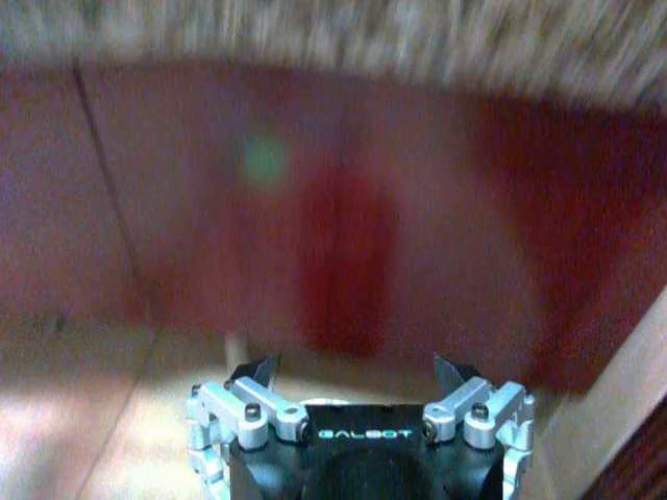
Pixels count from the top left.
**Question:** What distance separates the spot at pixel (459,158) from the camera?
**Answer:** Around 41.0 cm.

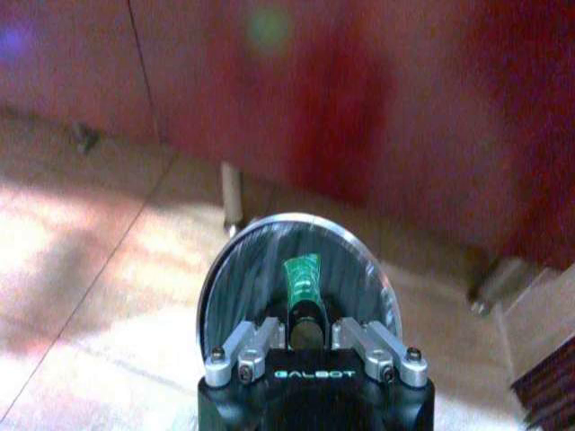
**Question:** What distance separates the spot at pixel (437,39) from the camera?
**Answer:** Around 37.1 cm.

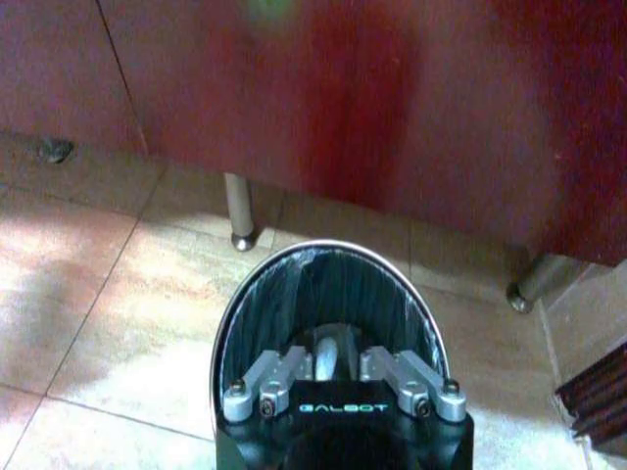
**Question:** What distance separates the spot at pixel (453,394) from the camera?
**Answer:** Around 13.4 cm.

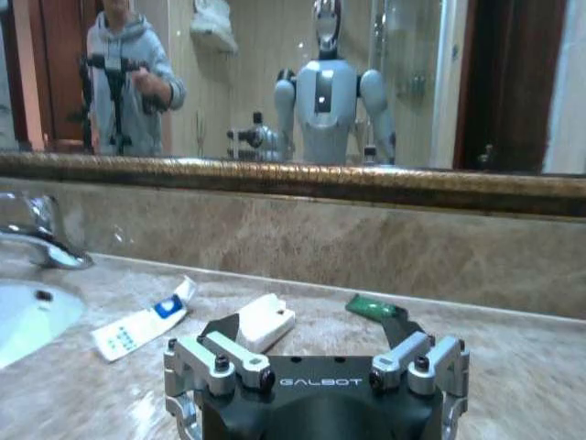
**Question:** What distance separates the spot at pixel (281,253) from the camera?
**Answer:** Around 60.0 cm.

